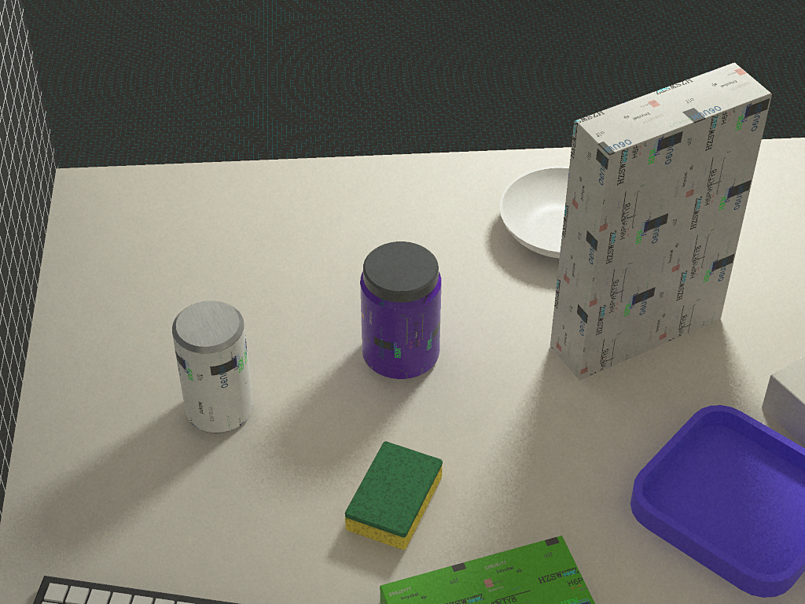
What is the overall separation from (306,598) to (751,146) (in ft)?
1.878

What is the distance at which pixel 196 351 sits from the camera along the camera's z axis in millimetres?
1305

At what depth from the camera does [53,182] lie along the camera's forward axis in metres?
1.642

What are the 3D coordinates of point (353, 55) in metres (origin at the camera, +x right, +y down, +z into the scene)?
(-0.109, -0.549, 3.225)

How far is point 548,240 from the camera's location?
1.575m

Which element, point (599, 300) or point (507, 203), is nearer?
point (599, 300)

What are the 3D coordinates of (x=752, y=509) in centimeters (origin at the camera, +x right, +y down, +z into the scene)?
(32.1, 19.0, 132.5)

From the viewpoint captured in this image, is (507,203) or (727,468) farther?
(507,203)

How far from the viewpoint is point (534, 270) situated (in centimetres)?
154.8

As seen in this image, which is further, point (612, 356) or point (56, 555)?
point (612, 356)

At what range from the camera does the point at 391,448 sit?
1.345 metres

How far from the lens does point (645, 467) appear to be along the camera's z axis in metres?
1.332

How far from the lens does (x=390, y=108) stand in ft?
10.141

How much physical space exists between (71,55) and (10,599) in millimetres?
2160

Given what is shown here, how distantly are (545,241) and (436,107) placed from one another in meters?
1.564

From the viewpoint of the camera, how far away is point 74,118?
3.068 metres

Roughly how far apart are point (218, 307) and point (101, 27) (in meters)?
2.121
